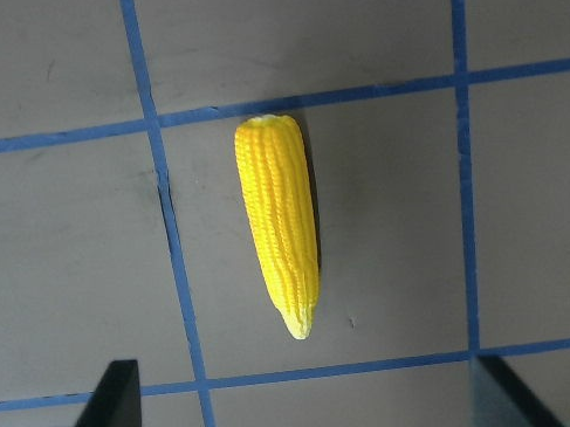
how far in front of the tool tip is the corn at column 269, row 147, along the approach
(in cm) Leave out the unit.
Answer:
22.8
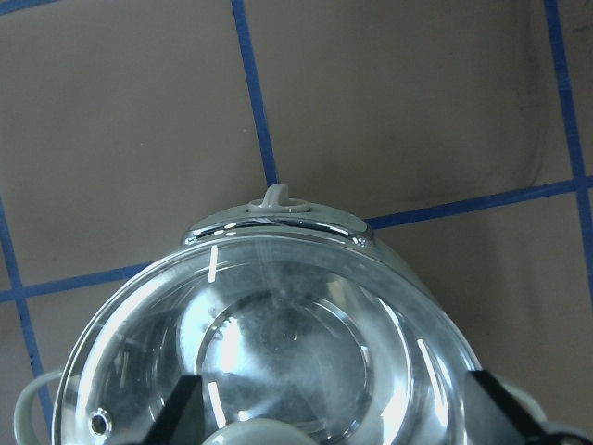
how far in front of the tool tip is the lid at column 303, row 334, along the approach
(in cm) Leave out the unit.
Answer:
14.2
